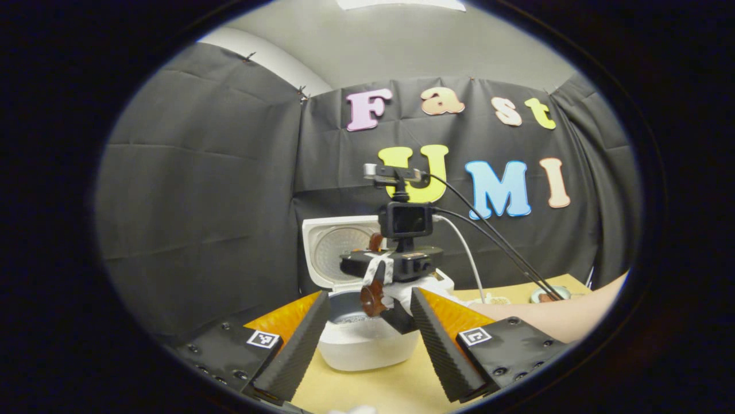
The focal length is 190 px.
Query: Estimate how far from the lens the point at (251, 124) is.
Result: Roughly 745 mm
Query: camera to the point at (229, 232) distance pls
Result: Roughly 644 mm
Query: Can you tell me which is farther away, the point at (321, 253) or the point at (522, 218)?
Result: The point at (522, 218)
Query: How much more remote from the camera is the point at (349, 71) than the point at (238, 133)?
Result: Roughly 1144 mm
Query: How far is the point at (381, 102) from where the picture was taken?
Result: Roughly 958 mm
